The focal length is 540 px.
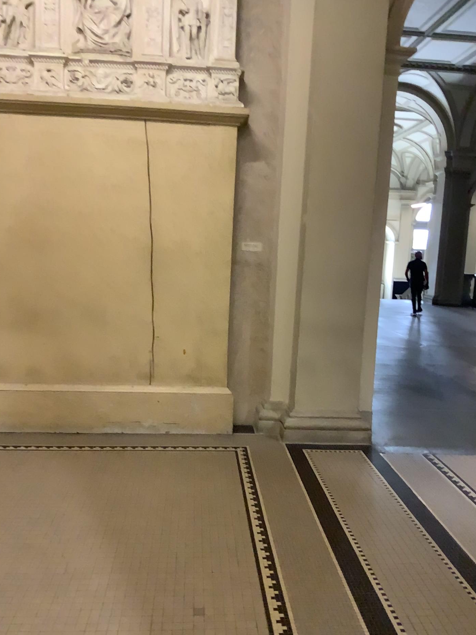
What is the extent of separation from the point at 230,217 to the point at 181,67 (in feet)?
4.08

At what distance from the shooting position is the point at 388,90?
4.24 meters

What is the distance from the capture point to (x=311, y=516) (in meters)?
3.25

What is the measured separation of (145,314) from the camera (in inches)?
176

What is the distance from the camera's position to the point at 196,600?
2455 mm

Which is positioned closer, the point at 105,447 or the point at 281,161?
the point at 105,447

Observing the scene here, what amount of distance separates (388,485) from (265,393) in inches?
55.7

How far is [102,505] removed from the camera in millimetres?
3288

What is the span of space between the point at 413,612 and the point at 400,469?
5.36 ft

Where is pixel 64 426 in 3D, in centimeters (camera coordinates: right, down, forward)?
(-142, 90, 446)

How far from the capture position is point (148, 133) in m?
4.27

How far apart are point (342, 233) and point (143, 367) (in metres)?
1.98

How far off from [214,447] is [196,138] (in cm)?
247

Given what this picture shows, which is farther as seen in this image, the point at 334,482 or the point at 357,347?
the point at 357,347

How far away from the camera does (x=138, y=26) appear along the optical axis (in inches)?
166

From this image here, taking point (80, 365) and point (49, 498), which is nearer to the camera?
point (49, 498)

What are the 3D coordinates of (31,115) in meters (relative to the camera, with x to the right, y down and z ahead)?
(-1.60, -1.56, 4.18)

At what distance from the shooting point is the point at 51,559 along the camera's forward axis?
2.72 m

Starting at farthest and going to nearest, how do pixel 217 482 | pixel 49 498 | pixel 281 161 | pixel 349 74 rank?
pixel 281 161, pixel 349 74, pixel 217 482, pixel 49 498

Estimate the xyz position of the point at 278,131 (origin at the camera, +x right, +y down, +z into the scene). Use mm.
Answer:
(340, -1559, 4520)

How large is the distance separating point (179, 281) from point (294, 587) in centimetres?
256

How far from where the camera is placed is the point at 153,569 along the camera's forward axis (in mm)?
2664

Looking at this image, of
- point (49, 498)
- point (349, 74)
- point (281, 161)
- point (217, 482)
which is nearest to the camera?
point (49, 498)
